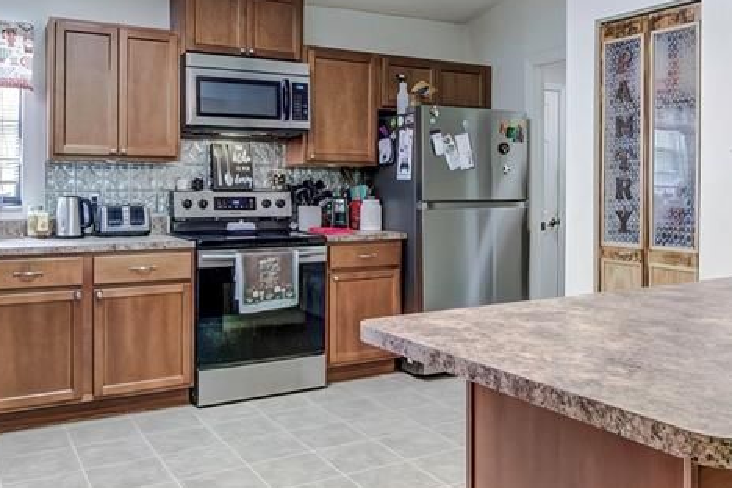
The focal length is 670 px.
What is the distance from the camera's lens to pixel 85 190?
403 cm

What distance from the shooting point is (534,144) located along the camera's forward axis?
4.74 m

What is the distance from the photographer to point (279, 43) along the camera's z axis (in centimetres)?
417

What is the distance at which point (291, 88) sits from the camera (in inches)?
165

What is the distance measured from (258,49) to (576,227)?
2.19m

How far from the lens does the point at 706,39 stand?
273 centimetres

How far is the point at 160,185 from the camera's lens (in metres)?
4.22

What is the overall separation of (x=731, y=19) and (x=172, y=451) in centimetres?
308

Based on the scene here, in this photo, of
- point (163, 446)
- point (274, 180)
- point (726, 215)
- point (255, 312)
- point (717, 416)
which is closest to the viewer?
point (717, 416)

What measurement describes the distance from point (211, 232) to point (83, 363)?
1060mm

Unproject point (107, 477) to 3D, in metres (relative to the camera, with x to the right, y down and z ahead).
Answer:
(-1.06, 0.95, 2.93)

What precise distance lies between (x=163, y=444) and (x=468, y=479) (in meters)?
2.16

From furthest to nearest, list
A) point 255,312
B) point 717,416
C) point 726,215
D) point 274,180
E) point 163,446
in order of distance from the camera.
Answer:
point 274,180, point 255,312, point 163,446, point 726,215, point 717,416

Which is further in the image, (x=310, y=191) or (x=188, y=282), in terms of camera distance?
(x=310, y=191)

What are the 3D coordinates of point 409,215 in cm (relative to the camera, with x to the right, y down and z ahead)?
(29, -20, 438)

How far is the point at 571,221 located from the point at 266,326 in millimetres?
1800

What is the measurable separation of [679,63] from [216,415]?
9.52ft

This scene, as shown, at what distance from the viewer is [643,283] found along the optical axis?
316 cm

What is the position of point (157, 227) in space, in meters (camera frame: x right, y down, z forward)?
(-1.28, -0.12, 4.25)

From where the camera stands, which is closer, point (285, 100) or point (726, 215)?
point (726, 215)

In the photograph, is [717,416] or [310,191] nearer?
[717,416]

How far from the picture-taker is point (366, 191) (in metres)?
4.79

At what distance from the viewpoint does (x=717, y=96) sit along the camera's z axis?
270cm
